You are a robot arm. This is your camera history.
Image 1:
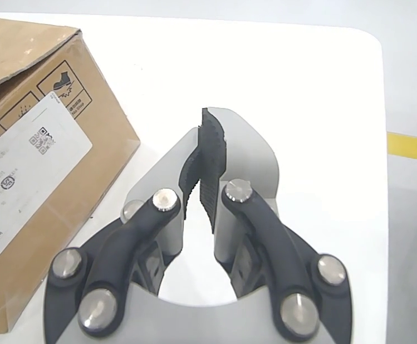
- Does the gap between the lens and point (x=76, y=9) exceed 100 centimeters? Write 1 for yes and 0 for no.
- 1
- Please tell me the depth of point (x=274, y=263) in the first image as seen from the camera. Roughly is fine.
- 7 centimeters
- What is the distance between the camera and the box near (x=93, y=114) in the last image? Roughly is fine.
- 26 centimeters
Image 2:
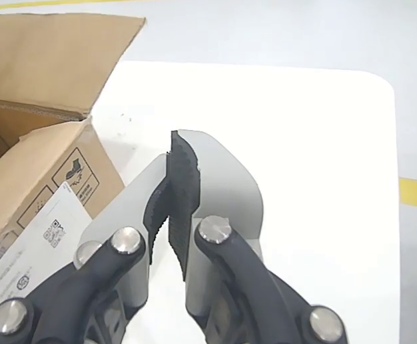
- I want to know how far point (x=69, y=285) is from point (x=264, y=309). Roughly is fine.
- 4 centimeters
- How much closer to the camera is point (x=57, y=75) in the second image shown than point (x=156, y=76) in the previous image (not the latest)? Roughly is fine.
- 13 centimeters
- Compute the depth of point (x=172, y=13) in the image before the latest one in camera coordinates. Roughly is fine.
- 164 centimeters
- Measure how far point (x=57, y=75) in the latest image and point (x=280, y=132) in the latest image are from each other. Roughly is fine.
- 28 centimeters
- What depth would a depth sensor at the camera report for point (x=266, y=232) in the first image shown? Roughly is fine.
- 8 centimeters
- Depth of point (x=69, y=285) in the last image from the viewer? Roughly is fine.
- 7 centimeters
